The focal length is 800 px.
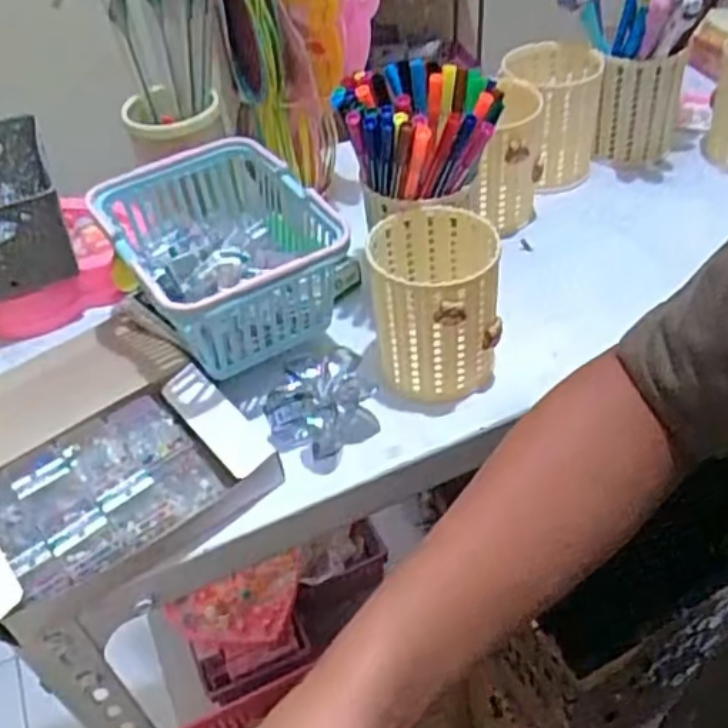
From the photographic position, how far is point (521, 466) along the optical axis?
0.402m

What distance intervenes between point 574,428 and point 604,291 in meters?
0.221

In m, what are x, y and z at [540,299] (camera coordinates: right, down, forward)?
(0.132, -0.049, 0.598)

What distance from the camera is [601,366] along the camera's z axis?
0.459 metres

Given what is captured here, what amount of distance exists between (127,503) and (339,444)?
0.132 m

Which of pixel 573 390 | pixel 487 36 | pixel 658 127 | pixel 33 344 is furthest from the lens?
pixel 487 36

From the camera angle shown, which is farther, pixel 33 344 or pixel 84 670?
pixel 33 344

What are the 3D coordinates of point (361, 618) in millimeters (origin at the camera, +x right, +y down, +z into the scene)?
(-1, 111, 348)

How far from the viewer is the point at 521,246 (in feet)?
2.144

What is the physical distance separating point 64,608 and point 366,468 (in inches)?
7.39

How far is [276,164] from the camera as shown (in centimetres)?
56.5

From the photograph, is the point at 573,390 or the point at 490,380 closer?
the point at 573,390

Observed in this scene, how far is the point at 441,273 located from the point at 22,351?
1.058 ft

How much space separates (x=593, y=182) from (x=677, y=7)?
0.159 m

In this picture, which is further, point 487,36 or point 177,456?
point 487,36

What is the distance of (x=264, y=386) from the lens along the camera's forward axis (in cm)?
55.8

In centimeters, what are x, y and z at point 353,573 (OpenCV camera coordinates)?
(-1.2, 23.9, 91.5)

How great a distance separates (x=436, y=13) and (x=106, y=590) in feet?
6.467

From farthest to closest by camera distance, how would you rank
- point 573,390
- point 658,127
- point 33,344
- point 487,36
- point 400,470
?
point 487,36, point 658,127, point 33,344, point 400,470, point 573,390

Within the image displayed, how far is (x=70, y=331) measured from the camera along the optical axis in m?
0.624

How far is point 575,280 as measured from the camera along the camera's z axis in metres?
0.620

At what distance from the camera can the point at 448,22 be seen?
7.002 feet

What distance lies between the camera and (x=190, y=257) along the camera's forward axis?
56.7 centimetres
